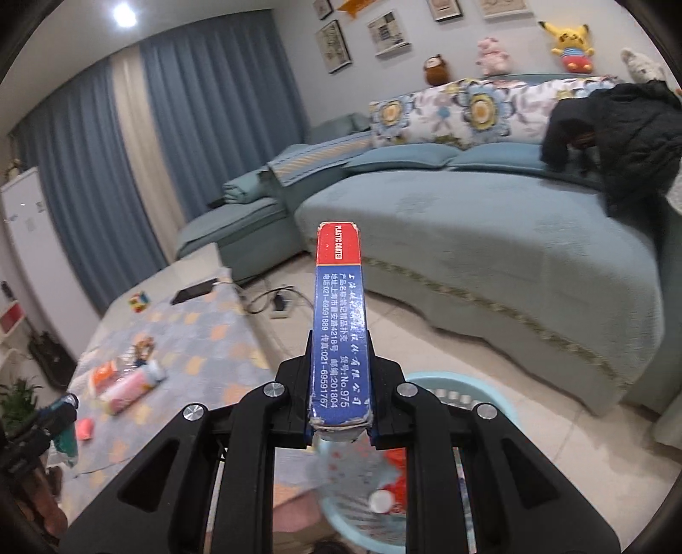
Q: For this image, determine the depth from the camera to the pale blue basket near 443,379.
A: The camera sees the pale blue basket near 443,379 at a depth of 13.3 inches.
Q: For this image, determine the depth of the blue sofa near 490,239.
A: The camera sees the blue sofa near 490,239 at a depth of 20.3 inches.
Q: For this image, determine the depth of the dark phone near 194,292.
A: The camera sees the dark phone near 194,292 at a depth of 27.1 inches.
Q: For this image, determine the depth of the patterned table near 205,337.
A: The camera sees the patterned table near 205,337 at a depth of 18.8 inches.
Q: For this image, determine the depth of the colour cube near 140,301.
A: The camera sees the colour cube near 140,301 at a depth of 29.2 inches.
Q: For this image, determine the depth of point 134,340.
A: The camera sees point 134,340 at a depth of 21.7 inches.
